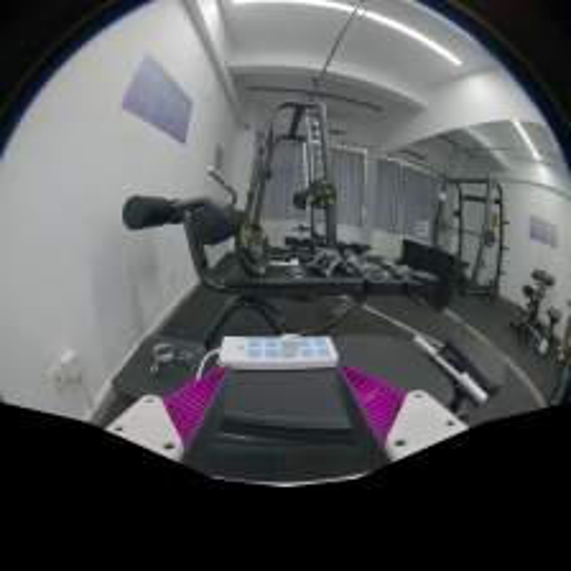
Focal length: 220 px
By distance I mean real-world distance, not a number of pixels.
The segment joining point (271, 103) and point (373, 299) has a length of 395 centimeters.
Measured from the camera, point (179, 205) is 94 centimeters away.
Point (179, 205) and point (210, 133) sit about 177 centimeters from each other.
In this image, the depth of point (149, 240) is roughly 126 centimeters.
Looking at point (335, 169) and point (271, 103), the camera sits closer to point (271, 103).
